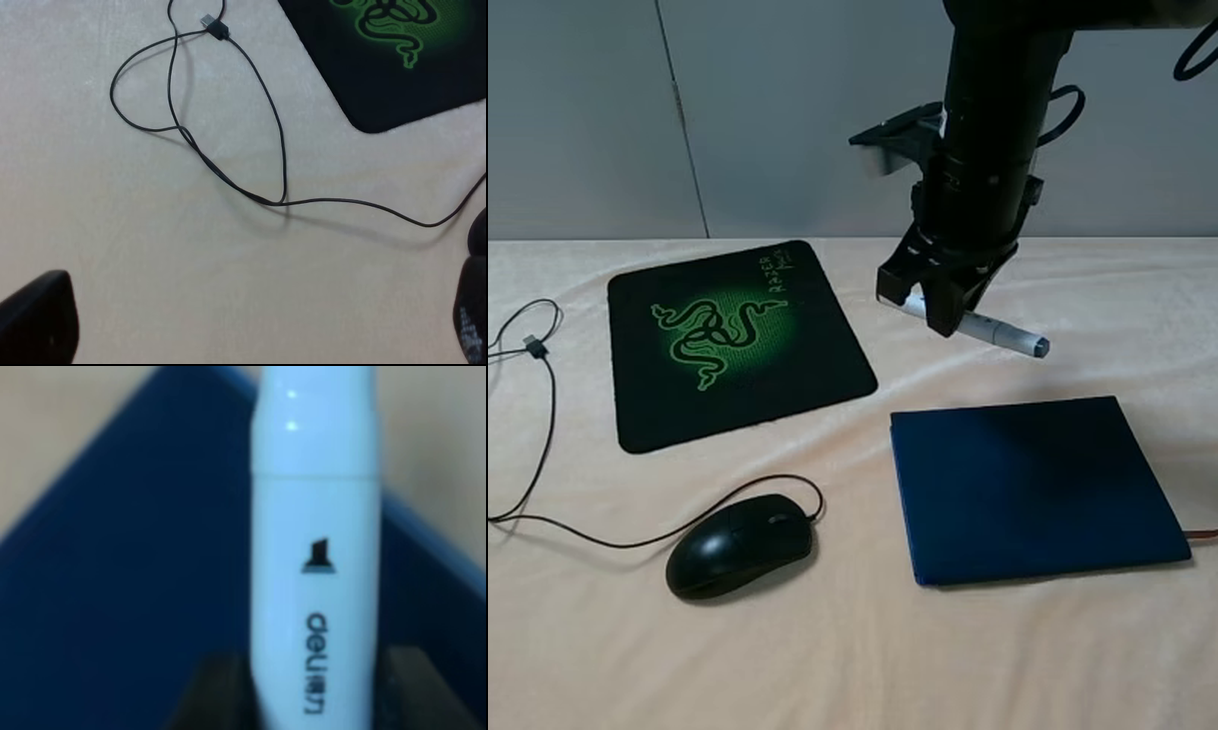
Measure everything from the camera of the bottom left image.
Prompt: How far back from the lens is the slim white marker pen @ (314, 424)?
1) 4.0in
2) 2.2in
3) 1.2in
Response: 1

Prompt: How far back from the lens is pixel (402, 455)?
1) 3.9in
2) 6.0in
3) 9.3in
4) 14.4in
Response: 3

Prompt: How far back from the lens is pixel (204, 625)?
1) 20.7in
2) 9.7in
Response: 2

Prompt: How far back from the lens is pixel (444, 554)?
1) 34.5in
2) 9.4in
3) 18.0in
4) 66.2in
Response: 2

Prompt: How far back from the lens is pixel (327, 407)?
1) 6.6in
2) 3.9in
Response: 2

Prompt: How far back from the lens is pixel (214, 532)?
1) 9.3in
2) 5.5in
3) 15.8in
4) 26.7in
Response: 1

